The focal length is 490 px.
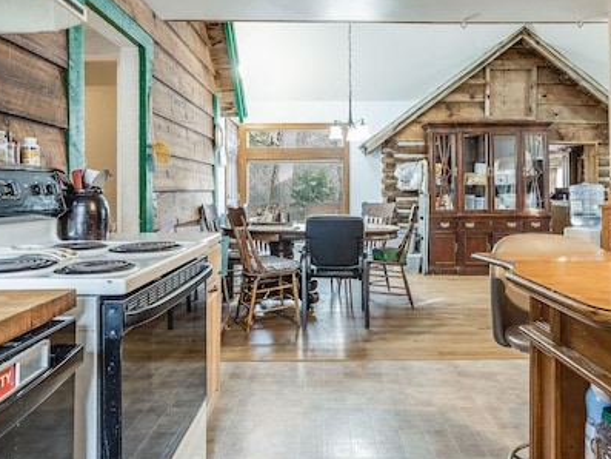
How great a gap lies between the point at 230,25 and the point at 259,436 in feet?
12.7

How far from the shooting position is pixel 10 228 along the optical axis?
62.3 inches

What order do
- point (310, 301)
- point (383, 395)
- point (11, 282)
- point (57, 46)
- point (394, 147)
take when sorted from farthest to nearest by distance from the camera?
point (394, 147), point (310, 301), point (383, 395), point (57, 46), point (11, 282)

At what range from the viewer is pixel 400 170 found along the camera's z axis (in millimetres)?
6988

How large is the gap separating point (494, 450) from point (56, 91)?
94.4 inches

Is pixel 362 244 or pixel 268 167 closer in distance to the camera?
pixel 362 244

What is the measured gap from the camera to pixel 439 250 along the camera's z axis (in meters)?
6.48

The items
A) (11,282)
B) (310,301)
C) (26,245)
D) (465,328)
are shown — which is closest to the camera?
(11,282)

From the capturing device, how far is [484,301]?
15.9ft

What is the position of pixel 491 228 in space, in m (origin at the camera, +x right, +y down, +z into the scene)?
(2.50, -0.01, 6.44)

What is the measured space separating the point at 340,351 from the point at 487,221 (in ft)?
12.7

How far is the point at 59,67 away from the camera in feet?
6.81

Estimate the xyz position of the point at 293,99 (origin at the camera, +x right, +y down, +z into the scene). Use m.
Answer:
(-0.17, -1.91, 7.11)

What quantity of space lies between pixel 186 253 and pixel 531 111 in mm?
6658

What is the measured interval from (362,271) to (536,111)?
4.53m

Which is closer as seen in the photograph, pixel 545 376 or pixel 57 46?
pixel 545 376

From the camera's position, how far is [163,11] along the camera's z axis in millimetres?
3352

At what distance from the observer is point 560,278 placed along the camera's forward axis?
1137 millimetres

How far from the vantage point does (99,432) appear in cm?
112

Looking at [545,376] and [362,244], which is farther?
[362,244]

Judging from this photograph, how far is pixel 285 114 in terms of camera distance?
23.6ft

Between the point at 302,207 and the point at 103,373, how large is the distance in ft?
20.7

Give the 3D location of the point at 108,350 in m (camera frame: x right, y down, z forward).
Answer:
(-0.44, 0.27, 1.12)
